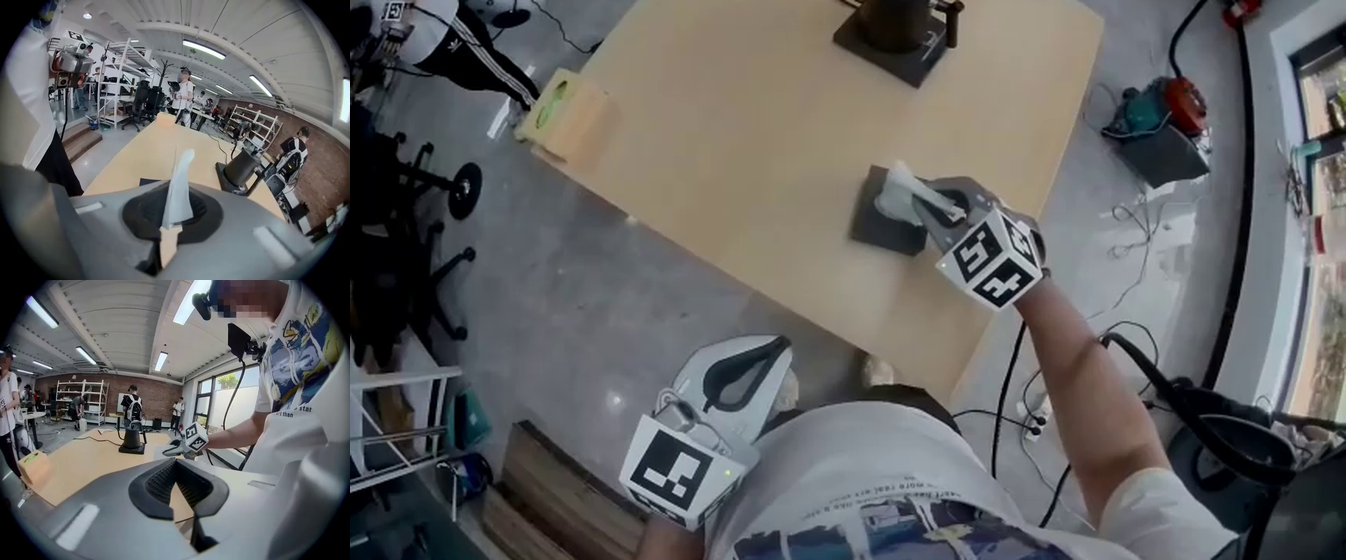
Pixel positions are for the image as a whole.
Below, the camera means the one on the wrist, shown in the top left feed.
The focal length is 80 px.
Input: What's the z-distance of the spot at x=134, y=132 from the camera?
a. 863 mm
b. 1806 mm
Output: b
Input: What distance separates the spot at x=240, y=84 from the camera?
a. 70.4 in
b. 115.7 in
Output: b
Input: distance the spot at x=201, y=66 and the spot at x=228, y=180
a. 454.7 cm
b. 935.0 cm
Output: a
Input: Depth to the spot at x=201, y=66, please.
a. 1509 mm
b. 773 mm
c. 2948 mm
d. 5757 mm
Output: c
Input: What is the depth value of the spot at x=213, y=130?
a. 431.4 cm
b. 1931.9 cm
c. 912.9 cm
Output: a
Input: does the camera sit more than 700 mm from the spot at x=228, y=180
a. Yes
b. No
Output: b
